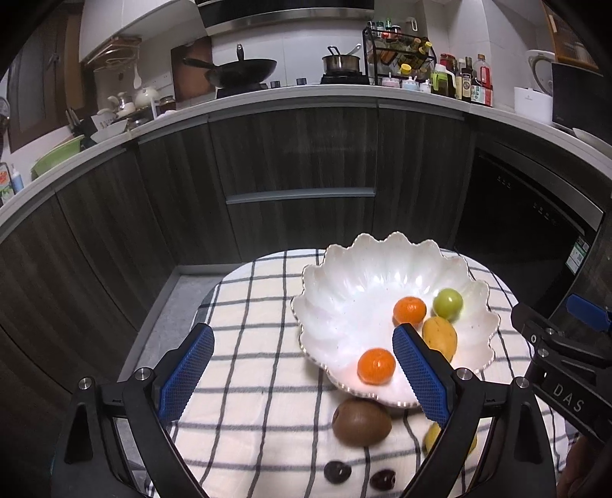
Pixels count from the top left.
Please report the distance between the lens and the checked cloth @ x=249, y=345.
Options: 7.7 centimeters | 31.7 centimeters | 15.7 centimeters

31.7 centimeters

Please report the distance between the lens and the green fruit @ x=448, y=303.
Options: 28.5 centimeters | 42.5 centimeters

28.5 centimeters

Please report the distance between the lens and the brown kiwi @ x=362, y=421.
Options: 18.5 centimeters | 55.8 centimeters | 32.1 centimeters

18.5 centimeters

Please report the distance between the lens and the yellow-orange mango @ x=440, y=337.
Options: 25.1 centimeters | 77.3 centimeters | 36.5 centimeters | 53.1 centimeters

25.1 centimeters

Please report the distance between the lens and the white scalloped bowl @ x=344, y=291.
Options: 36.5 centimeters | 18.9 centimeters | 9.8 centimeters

36.5 centimeters

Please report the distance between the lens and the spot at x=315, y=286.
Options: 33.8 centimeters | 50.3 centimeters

33.8 centimeters

